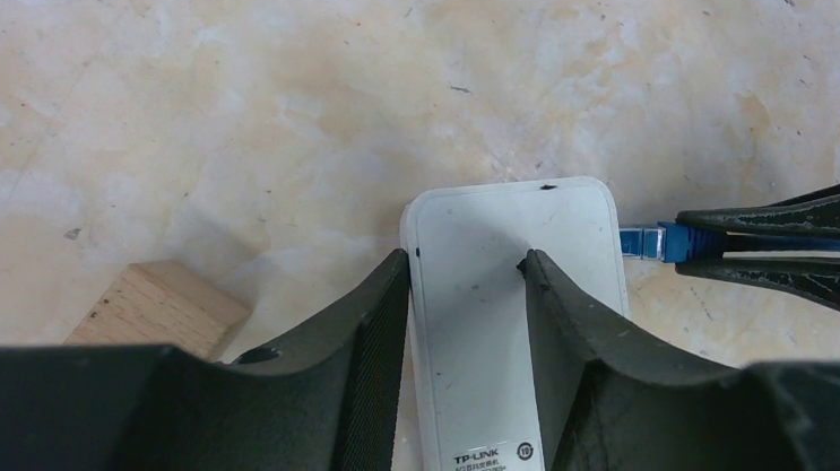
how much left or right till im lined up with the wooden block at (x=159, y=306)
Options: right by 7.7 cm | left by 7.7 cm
left by 7.7 cm

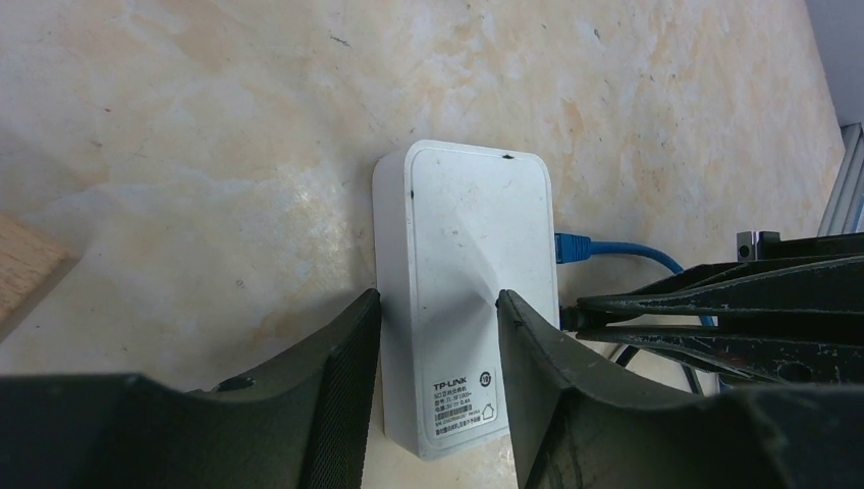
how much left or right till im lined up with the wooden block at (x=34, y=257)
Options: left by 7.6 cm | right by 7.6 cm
left by 7.6 cm

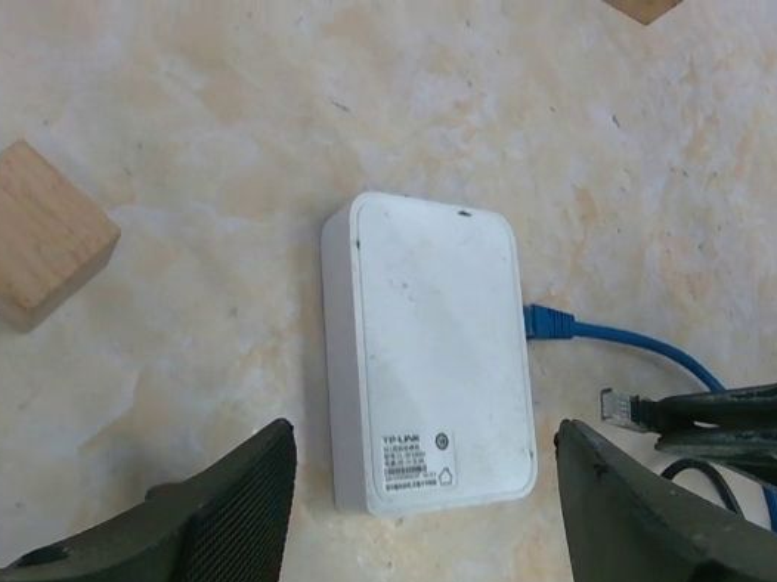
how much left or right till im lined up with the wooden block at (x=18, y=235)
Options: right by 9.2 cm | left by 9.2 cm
left by 9.2 cm

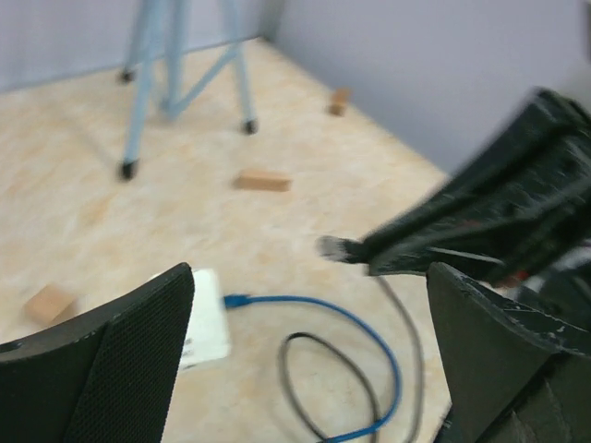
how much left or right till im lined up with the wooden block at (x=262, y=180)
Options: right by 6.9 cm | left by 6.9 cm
left by 6.9 cm

